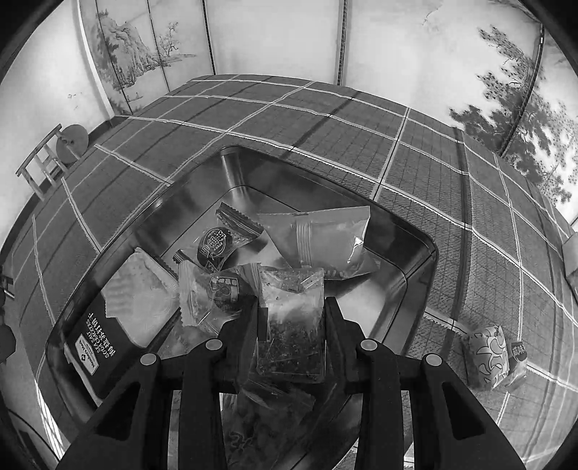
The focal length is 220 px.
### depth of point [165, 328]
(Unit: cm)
11.8

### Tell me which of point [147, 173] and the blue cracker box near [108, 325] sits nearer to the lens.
blue cracker box near [108, 325]

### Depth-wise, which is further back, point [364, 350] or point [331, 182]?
point [331, 182]

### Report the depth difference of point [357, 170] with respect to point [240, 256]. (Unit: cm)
5.2

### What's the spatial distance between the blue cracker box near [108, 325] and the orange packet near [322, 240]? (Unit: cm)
15.2

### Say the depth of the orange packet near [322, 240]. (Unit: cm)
12.8

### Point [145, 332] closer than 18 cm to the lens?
Yes

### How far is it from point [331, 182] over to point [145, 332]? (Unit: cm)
15.1

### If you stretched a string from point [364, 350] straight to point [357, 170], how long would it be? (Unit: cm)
19.2

